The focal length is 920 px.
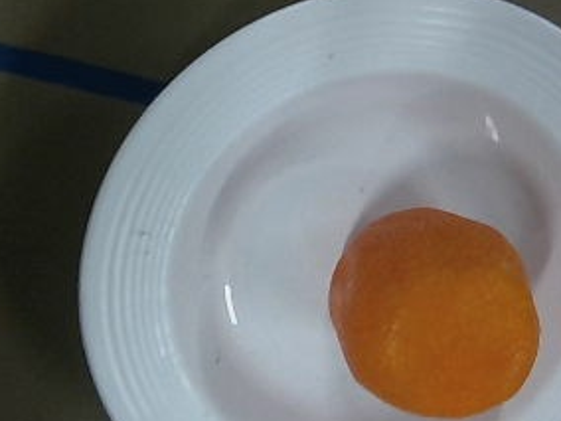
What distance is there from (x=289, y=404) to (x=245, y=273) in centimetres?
5.7

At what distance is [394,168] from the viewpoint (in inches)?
13.63

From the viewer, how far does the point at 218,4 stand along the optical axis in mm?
323

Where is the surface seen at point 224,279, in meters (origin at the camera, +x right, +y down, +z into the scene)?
(-0.021, 0.026, 0.345)

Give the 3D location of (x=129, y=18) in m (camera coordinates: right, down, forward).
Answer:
(-0.053, -0.068, 0.319)

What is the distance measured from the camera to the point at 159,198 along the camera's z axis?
0.311 meters

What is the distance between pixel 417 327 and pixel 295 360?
3.02 inches

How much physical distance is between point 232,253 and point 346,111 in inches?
2.69

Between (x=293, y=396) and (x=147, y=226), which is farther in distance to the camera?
(x=293, y=396)

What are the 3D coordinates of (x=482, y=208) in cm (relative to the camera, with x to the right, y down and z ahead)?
(7.8, -0.1, 35.8)

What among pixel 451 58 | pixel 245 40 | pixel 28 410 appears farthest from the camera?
pixel 28 410

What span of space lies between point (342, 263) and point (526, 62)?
96mm

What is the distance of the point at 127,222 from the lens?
1.017ft

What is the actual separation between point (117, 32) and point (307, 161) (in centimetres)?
8.2

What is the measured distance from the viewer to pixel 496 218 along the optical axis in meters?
0.361

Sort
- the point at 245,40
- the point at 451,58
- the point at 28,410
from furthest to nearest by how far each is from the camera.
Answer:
the point at 28,410 > the point at 451,58 > the point at 245,40

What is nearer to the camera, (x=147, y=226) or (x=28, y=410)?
(x=147, y=226)

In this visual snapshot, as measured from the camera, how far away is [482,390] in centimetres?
31.3

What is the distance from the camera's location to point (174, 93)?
29.5 centimetres

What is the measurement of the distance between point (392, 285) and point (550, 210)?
83 mm

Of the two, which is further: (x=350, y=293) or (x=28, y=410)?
(x=28, y=410)

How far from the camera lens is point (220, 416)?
1.151ft

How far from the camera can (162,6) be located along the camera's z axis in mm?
320
